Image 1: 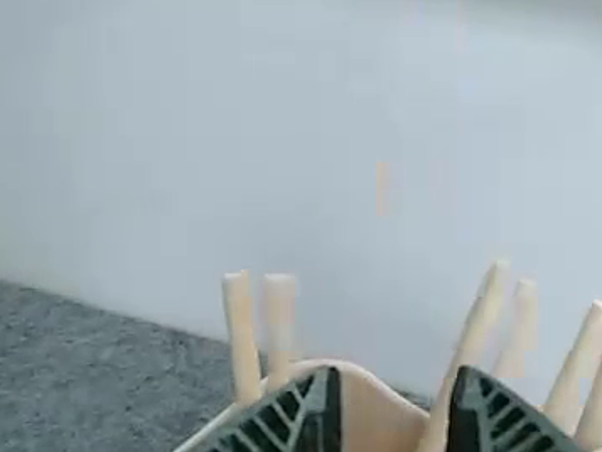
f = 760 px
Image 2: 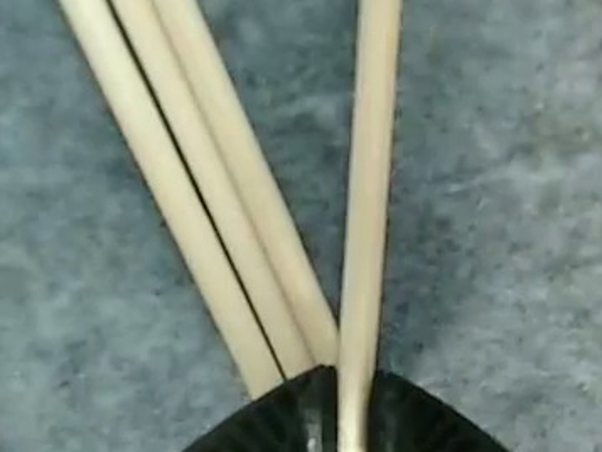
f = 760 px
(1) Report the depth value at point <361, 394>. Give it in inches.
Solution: about 4.7 inches
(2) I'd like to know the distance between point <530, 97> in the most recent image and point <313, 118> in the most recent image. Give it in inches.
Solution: about 1.3 inches
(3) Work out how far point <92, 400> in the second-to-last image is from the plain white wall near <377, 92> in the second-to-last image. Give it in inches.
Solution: about 8.2 inches
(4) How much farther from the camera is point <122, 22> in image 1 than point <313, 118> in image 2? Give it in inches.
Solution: 10.1 inches
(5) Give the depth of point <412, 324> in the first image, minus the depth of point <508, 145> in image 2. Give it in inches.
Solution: 10.8 inches
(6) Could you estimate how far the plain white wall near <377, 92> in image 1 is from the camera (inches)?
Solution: about 13.2 inches
